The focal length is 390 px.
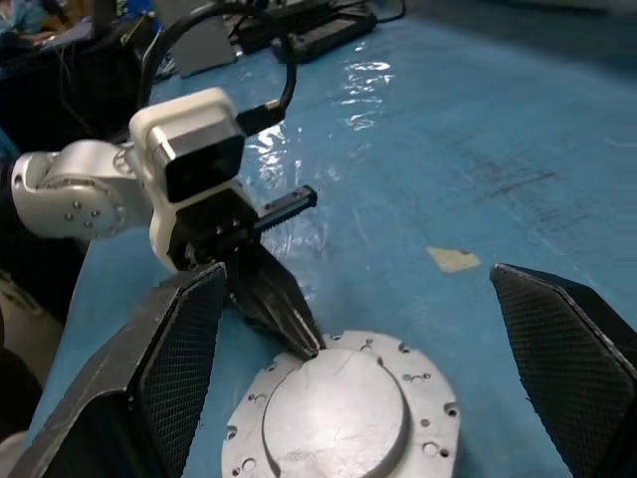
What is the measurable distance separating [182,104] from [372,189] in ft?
0.68

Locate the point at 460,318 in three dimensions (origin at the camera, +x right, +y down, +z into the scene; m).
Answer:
(0.084, 0.045, 0.224)

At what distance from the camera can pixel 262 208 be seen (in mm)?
219

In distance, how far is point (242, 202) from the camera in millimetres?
210

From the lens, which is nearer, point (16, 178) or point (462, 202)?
point (16, 178)

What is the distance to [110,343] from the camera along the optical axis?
0.218 ft

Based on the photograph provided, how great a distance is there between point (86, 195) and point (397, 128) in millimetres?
311

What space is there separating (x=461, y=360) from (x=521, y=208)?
0.465 feet

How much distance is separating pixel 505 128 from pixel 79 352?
1.353 feet

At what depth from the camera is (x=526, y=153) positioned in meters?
0.34

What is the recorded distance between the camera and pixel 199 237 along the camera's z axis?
200mm

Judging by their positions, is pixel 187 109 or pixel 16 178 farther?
pixel 16 178

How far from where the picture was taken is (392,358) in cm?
17.4

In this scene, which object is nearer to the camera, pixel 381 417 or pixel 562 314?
pixel 562 314

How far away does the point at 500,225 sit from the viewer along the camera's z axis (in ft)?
0.91

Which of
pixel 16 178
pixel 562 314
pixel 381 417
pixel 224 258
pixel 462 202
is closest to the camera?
pixel 562 314

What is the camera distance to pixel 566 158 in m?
0.32

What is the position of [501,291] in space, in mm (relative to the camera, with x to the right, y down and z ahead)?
(48, 13, 100)

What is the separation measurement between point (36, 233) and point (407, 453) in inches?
10.70

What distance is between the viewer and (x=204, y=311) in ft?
0.28

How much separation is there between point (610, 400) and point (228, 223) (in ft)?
0.56

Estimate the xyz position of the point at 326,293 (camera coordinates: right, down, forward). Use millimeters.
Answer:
(9, 36, 263)

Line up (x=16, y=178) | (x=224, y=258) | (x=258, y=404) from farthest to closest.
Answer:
(x=16, y=178), (x=224, y=258), (x=258, y=404)
